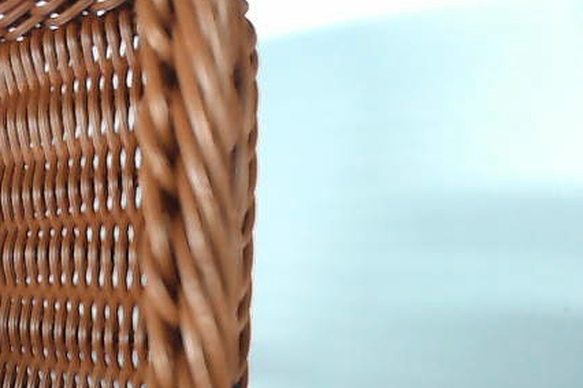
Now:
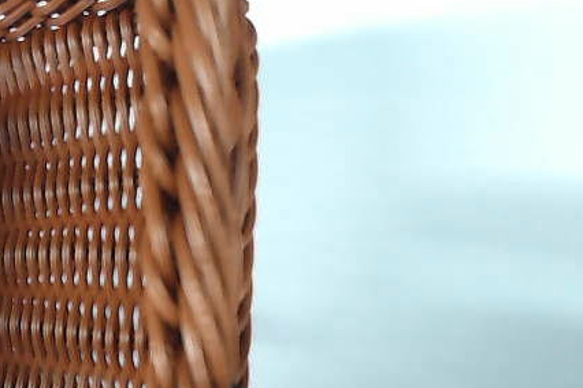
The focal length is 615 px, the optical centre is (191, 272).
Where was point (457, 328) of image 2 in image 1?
[344, 347]
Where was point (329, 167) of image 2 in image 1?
hidden
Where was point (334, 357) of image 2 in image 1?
hidden
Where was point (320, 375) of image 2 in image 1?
out of view
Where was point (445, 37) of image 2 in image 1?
[322, 80]
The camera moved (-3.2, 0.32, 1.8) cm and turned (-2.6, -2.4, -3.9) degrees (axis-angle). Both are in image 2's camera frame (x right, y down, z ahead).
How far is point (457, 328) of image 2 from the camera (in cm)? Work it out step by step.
Same point in image 1: (344, 347)
Lens distortion: small
Without the rotation = (344, 347) rotated by (2.6, 2.4, 3.9) degrees = (366, 331)
Shift in x = 366 - 457 = -91 px
Pixels from centre = 366 - 191 = 175 px
Depth = (focal length · move right - pixels from centre · move ahead) / shift = (615 · (-3.2) - 175 · 1.8) / (-91) = (-1968 - 315) / (-91) = -2283 / (-91) = 25.1 cm
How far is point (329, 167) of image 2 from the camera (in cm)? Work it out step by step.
Same point in image 1: hidden, so can't triangulate
Depth by eye ≈ 30.1 cm
